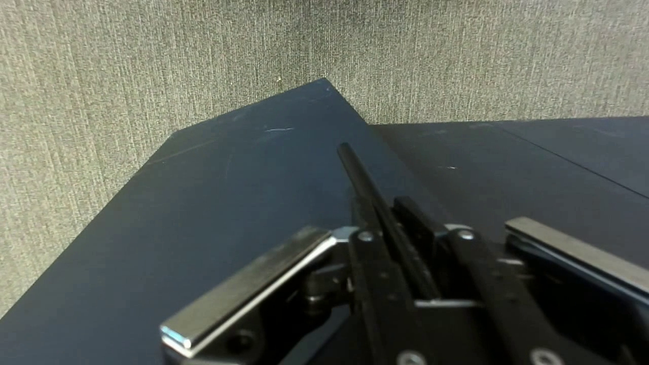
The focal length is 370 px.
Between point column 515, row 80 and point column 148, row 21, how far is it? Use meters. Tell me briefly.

Looks like 0.791 m.

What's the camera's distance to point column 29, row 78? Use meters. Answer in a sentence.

It's 0.738 m away.

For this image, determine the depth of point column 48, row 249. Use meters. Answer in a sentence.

It's 0.887 m away.

